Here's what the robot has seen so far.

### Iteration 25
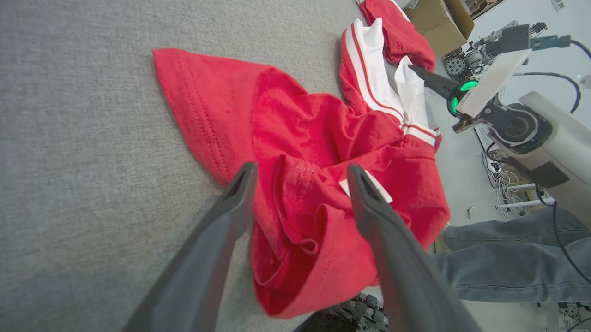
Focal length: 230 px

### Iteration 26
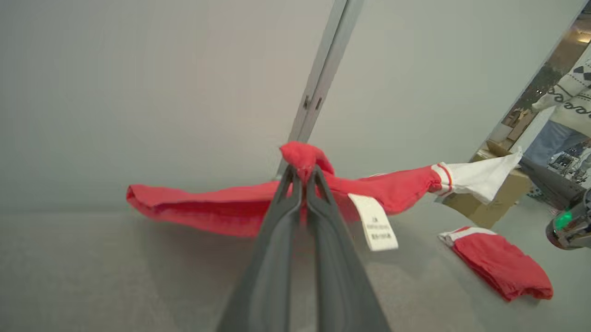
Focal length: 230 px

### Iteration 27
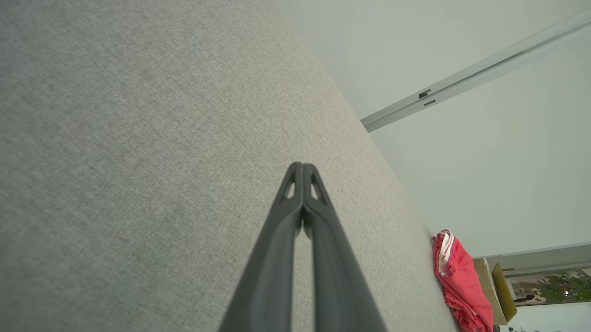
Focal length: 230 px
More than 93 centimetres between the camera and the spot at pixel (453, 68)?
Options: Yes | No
No

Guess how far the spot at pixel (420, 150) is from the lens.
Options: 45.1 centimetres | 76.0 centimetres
76.0 centimetres

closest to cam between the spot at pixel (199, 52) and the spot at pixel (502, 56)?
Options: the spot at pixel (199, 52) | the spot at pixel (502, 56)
the spot at pixel (199, 52)

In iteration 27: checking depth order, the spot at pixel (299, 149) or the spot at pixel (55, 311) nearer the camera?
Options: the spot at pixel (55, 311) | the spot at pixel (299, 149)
the spot at pixel (55, 311)

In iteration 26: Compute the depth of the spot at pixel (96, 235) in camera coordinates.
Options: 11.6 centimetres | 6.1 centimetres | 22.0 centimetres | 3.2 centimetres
22.0 centimetres

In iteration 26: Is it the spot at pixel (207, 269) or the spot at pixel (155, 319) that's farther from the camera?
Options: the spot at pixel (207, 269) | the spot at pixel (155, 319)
the spot at pixel (207, 269)

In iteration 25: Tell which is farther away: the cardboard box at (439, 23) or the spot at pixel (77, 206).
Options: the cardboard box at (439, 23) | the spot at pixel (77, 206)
the cardboard box at (439, 23)

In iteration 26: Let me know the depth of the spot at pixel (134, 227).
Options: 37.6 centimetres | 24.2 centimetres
24.2 centimetres

